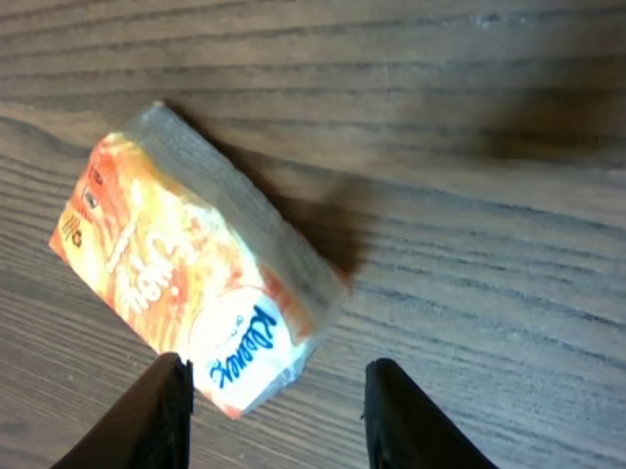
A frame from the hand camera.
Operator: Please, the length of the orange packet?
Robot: 2.9 in
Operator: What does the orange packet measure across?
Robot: 2.0 in
